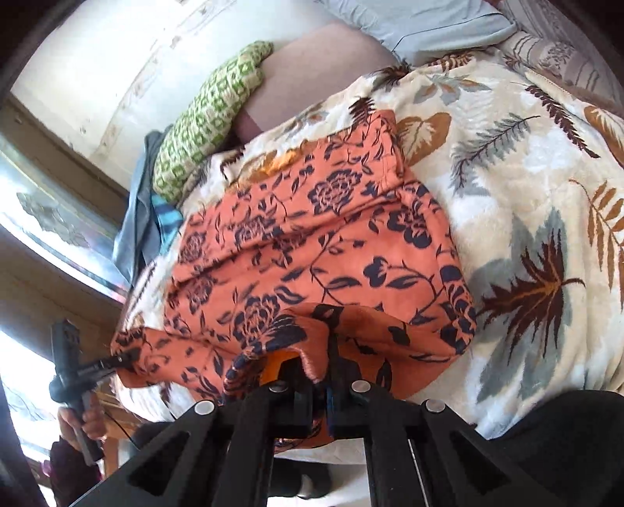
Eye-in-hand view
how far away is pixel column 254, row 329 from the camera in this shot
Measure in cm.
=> approximately 25.1 centimeters
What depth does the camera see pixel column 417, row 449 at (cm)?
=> approximately 5.6 centimeters
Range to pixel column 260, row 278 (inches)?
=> approximately 10.8 inches
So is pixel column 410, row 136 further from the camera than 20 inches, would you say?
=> no
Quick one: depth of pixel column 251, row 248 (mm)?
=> approximately 336 millimeters
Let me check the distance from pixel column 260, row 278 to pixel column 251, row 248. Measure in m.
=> approximately 0.081 meters
